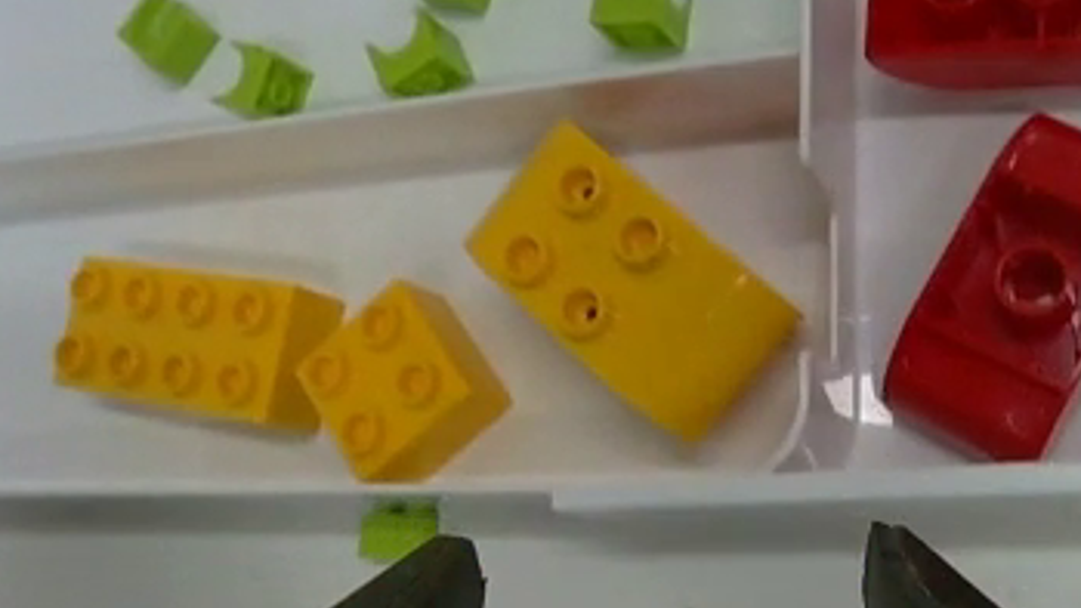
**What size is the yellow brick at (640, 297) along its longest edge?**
about 57mm

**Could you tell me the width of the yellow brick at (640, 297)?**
about 31mm

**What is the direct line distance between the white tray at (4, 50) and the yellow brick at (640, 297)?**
about 232mm

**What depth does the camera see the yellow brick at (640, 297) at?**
about 216mm

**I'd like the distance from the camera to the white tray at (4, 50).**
about 334mm

